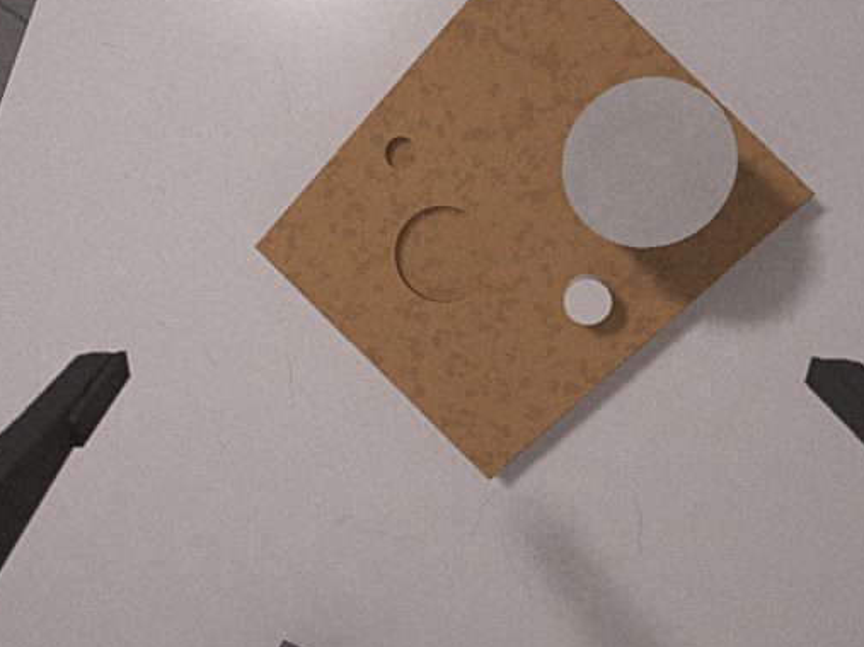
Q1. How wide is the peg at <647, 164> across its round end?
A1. 3 centimetres

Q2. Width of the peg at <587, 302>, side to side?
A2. 1 centimetre

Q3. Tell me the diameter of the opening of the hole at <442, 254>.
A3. 3 centimetres

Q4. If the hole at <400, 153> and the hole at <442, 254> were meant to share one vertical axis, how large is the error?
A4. 3 centimetres

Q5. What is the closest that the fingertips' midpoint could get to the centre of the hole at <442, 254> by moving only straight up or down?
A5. 2 centimetres

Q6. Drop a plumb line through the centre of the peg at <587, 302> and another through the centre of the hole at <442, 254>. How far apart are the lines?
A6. 4 centimetres

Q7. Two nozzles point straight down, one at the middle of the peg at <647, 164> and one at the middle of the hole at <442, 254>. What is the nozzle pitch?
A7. 5 centimetres

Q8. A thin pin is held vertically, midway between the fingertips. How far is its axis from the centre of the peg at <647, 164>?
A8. 4 centimetres

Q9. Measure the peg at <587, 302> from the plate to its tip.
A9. 1 centimetre

